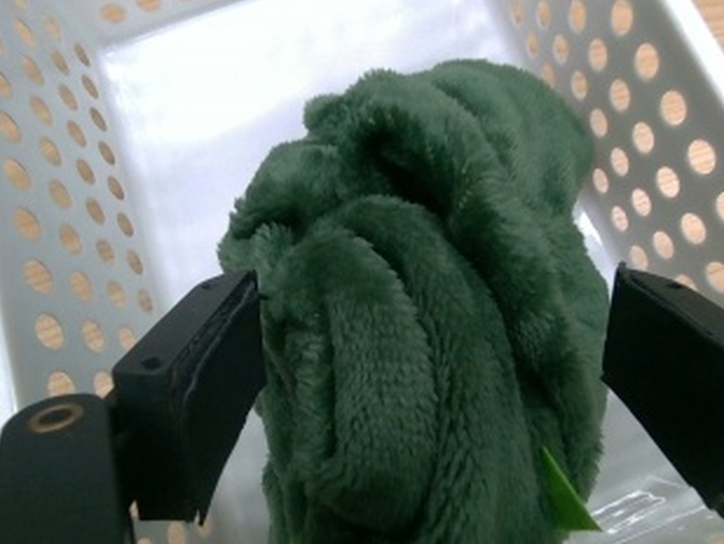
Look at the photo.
Q: Give the depth of the surface at <406, 282> relative to the camera. Report lengths in millimeters.
A: 89
Q: More than 100 millimetres between the camera and the surface at <666, 315>?
A: No.
Q: Camera-to-surface at <554, 479> range? Report lengths in millimeters.
A: 98
Q: the depth at the surface at <172, 214>? Report lengths in millimeters.
A: 191
Q: Estimate how far from the lens the surface at <317, 322> is. Report lengths in millimeters.
A: 90
Q: If I'm looking through this camera, how far away is the surface at <33, 69>? Report lengths in millimeters.
A: 156
